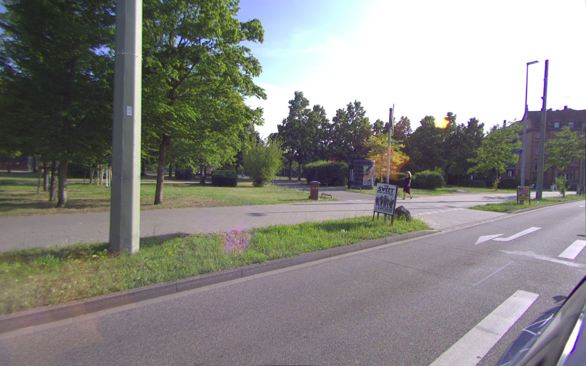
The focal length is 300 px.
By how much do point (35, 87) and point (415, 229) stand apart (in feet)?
35.4

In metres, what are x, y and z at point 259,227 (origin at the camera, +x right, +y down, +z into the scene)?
(-0.71, 1.12, 7.35)

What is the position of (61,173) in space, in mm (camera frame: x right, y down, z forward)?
(-7024, -184, 9343)

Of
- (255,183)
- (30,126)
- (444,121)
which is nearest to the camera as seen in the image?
(30,126)

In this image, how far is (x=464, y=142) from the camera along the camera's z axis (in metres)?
54.6

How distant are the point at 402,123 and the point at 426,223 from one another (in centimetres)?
4817

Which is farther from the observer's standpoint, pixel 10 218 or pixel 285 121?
pixel 285 121

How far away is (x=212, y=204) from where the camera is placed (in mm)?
11375

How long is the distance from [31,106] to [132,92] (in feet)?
19.5

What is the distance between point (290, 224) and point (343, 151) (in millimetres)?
41365

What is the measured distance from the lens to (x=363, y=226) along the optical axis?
8.15 meters

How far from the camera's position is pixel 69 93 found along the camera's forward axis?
914 cm

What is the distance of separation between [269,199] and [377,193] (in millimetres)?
5772

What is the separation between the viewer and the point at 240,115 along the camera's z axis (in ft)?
37.6

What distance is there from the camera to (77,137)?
9055mm

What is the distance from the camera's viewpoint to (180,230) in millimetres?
6705

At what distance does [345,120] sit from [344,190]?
2851cm

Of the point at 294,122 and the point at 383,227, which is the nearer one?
the point at 383,227

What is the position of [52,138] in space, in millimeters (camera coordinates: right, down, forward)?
(-7261, -1207, 9297)

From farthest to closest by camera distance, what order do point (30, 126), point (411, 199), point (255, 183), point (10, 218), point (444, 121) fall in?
point (444, 121) → point (255, 183) → point (411, 199) → point (30, 126) → point (10, 218)

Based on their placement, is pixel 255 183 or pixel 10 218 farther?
pixel 255 183

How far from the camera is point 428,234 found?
329 inches

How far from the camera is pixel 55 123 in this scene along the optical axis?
8.54 m
